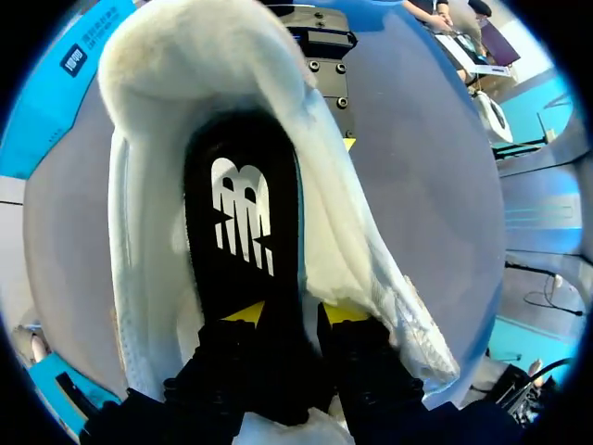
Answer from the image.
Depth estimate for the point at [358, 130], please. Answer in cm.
14.6 cm
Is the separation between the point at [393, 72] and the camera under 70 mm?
No
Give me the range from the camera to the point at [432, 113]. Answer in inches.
6.2 in
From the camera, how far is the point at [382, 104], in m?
0.149 m
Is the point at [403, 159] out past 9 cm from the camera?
Yes
